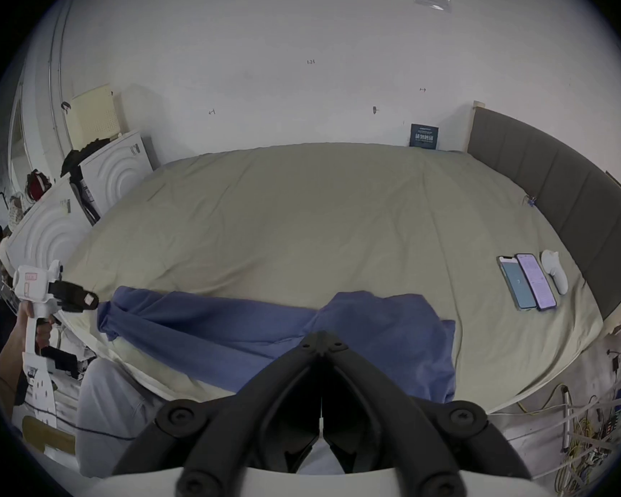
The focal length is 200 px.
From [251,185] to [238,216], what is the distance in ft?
0.60

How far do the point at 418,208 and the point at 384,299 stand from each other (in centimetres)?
30.6

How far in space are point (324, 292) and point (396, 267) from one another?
14.4cm

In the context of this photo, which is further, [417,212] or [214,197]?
[214,197]

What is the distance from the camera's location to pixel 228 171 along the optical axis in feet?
2.57

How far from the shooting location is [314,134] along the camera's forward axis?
3.500 feet

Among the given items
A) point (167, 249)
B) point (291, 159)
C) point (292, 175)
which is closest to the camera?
point (167, 249)

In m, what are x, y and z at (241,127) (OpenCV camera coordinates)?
(-0.433, -0.738, 1.072)

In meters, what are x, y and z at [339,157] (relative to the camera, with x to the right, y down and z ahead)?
(0.117, -0.375, 0.786)

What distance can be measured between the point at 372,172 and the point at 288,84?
29.42 inches

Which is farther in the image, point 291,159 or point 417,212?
point 291,159

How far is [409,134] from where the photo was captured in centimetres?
97.6

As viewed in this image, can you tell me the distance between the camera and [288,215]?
50.5 cm

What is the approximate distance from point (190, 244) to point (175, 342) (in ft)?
0.93

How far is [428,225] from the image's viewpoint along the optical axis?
43.2cm

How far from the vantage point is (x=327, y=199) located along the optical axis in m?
0.54

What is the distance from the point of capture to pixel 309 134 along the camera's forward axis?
107.1 centimetres

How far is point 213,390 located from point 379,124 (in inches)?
50.59

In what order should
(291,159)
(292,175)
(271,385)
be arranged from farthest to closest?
(291,159) → (292,175) → (271,385)

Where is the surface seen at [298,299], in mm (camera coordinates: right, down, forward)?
(-21, 84, 331)

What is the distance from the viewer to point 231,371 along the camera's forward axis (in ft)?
0.73

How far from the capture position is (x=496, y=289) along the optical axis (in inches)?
11.36

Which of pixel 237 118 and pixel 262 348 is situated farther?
pixel 237 118
